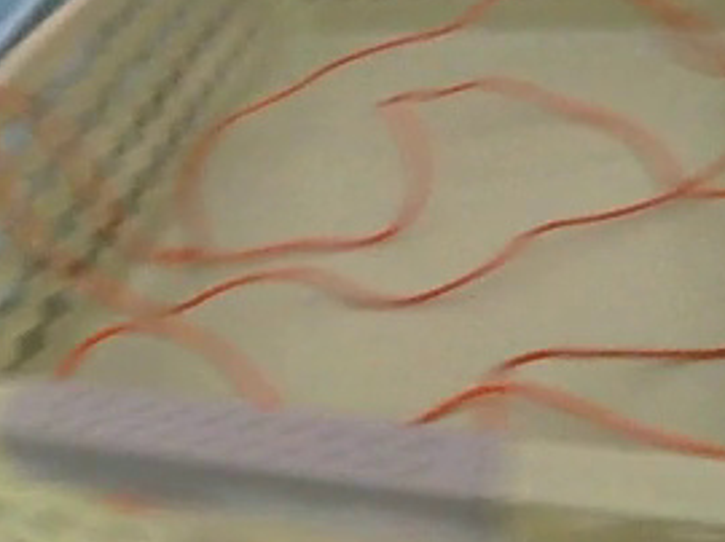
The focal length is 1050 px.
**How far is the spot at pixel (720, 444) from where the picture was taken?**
Roughly 24.1 cm from the viewpoint.

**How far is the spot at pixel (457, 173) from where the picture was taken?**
Roughly 33.6 cm from the viewpoint.

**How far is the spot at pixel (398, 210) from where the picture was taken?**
Roughly 32.5 cm from the viewpoint.

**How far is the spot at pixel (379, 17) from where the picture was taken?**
Roughly 41.4 cm from the viewpoint.

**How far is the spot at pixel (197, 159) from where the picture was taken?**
Roughly 35.6 cm from the viewpoint.

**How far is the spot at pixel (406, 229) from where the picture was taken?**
Roughly 31.7 cm from the viewpoint.

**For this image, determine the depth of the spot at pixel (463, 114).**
36.2 cm.

